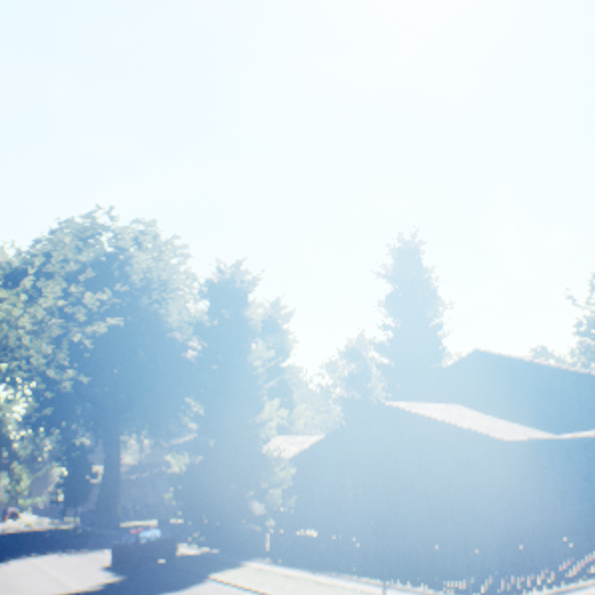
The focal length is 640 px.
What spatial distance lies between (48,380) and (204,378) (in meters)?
14.6

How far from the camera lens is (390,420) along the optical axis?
1249 inches

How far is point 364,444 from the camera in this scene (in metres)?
32.7

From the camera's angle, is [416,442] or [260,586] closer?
[260,586]

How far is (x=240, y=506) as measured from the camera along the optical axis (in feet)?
115

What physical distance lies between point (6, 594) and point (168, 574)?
19.9 ft

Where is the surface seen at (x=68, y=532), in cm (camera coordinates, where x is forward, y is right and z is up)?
(6292, -1923, -2014)

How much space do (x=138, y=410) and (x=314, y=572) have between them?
2057 inches

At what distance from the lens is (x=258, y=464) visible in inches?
1395

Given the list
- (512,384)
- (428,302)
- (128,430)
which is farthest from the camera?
(128,430)

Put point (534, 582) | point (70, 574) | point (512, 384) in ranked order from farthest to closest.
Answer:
1. point (512, 384)
2. point (70, 574)
3. point (534, 582)

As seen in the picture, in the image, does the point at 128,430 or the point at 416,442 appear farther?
the point at 128,430

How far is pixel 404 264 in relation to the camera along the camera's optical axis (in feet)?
208

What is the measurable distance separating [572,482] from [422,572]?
1689 centimetres

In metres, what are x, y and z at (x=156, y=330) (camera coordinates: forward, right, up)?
(65.29, -12.83, -2.76)

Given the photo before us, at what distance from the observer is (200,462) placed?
116 ft

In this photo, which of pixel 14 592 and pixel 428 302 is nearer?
pixel 14 592

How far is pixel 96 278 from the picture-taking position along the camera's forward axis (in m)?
64.6

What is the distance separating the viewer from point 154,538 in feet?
109

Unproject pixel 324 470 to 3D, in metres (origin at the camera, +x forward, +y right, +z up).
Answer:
(34.26, 1.75, -8.70)

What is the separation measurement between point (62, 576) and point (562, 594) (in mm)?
23773

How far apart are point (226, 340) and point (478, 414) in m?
14.5

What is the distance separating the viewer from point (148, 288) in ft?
214
